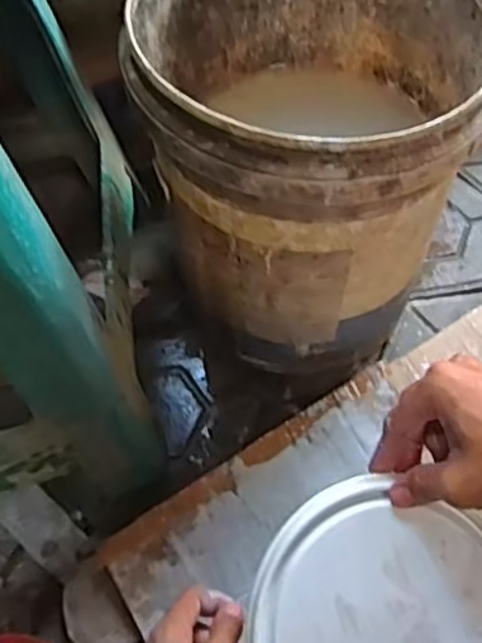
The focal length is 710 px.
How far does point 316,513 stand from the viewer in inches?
19.15

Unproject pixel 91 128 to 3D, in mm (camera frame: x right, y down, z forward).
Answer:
(-151, -204, 750)

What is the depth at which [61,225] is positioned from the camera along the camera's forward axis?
0.959 meters

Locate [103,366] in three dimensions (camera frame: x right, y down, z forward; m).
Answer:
(-0.103, 0.030, 0.598)

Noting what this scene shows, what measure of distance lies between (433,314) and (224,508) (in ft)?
1.042

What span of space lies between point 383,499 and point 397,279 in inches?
10.04

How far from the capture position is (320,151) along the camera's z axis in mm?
471

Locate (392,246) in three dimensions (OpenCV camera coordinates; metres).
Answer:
(0.134, -0.067, 0.609)

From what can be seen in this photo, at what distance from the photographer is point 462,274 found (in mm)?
858

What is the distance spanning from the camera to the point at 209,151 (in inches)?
19.86

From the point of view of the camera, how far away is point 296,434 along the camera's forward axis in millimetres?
733

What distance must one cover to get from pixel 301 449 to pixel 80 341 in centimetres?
27.3

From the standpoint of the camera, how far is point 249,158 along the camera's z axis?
1.621ft

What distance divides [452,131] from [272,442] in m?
0.367

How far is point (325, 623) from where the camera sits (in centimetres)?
47.1

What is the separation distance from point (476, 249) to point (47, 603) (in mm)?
589

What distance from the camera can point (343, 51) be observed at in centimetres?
74.0
